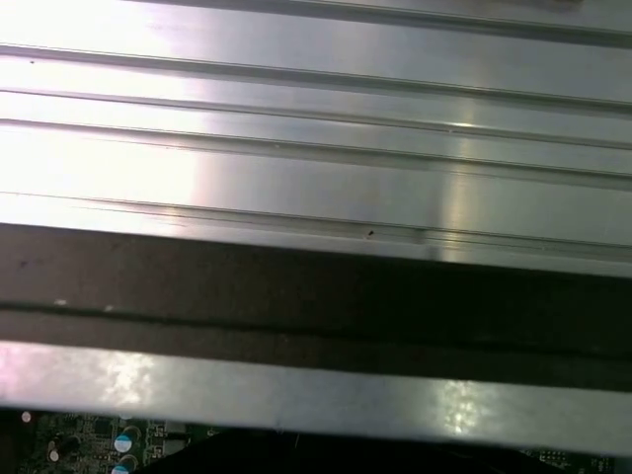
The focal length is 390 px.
Euclidean distance pixel (193,150) to pixel (86,88) (cm)	6.5
pixel (193,150) camera range (cm)	21.1
distance from camera to pixel (86,88) (cm)	20.7
distance from camera to pixel (522,40) (cm)	20.9
distance from camera to pixel (64,436) (cm)	18.6
